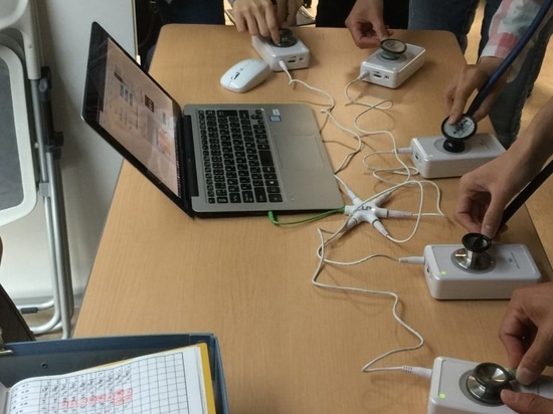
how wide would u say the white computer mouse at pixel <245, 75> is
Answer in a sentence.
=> It measures about 0.05 m.
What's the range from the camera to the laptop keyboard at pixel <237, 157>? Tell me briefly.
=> Roughly 1.76 m.
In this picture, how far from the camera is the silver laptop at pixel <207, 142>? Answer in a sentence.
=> It's 1.80 m away.
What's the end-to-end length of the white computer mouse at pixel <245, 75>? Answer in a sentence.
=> I make the white computer mouse at pixel <245, 75> about 0.09 m.
